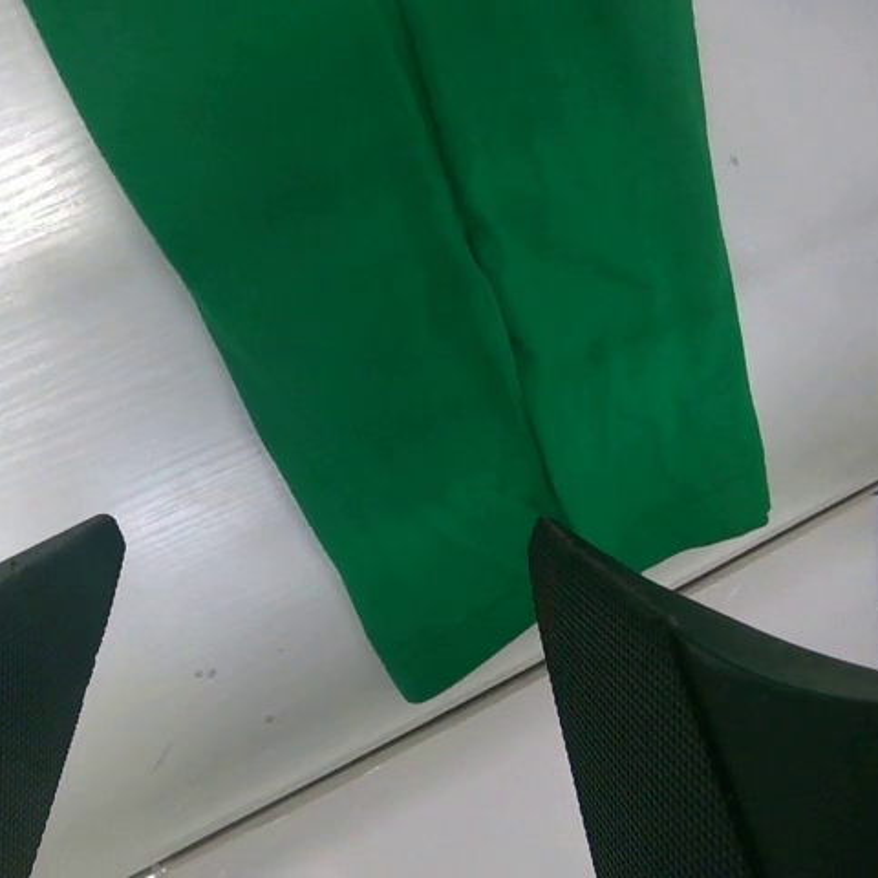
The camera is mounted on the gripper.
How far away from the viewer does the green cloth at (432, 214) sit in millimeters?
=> 262 millimetres
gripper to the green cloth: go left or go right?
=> right
